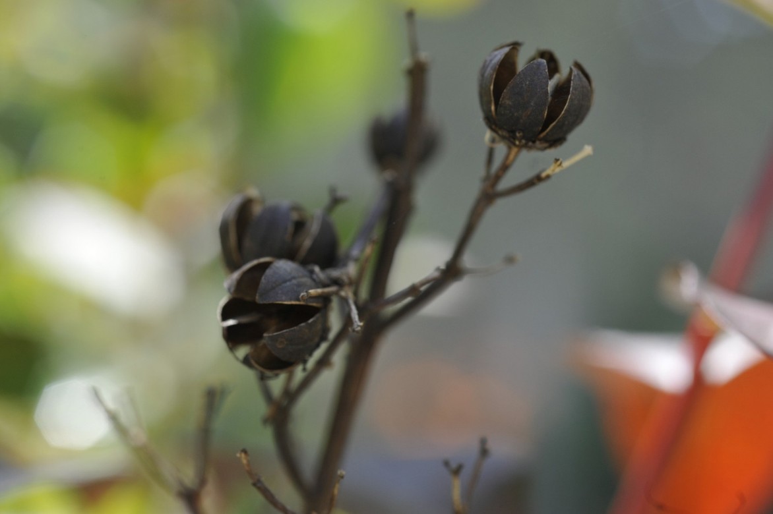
The camera depth at the open seed pod @ (276, 232) is 12.1 cm.
Seen from the camera, the thin branch @ (380, 281) lies at a depth of 12.6 cm.
In this photo, of pixel (276, 213) and pixel (721, 387), the one closer to the camera is pixel (276, 213).
